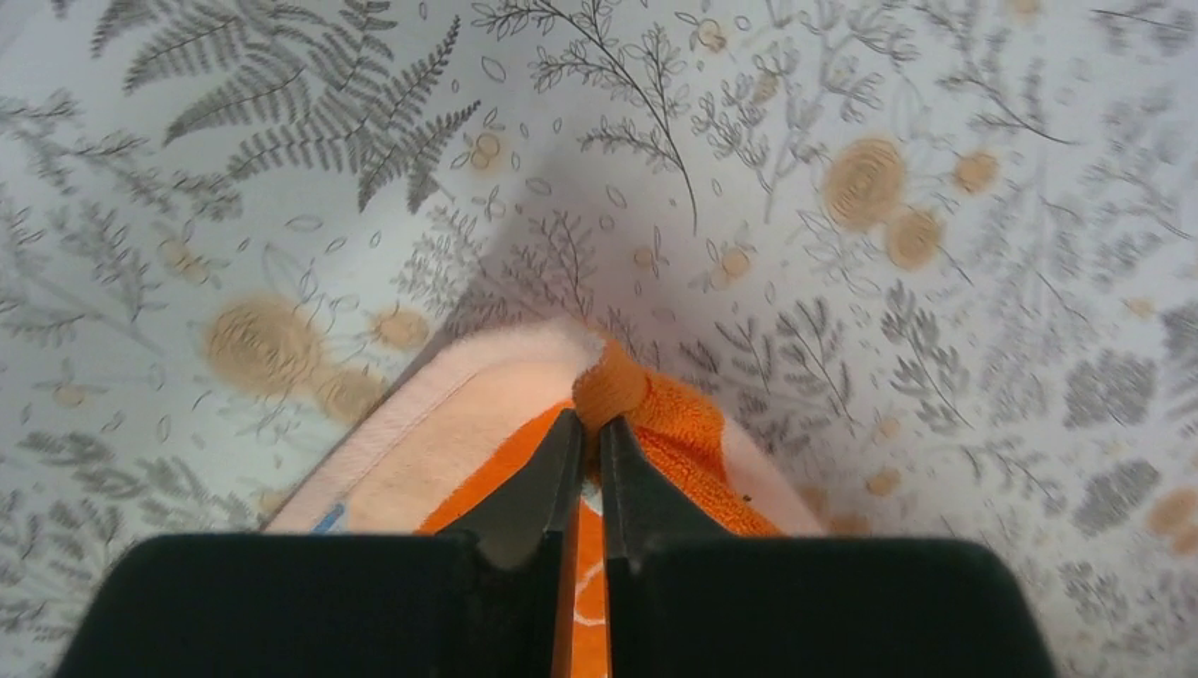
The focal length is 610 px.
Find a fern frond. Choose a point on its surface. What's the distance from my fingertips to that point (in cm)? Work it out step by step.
Where the fingertips would meet: at (590, 425), depth ≈ 14.9 cm
Fern frond: at (197, 43), depth ≈ 20.1 cm
Ahead = object depth - fingertip depth = 20.1 - 14.9 = 5.2 cm
Right of the fingertips ≈ -13.2 cm
Down from the fingertips ≈ -12.0 cm
Distance = sqrt(ahead^2 + right^2 + down^2) = sqrt(5.2^2 + (-13.2)^2 + (-12.0)^2) = 18.6 cm
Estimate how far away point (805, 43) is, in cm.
23.8
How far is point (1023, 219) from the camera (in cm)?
29.1
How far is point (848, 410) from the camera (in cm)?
31.9
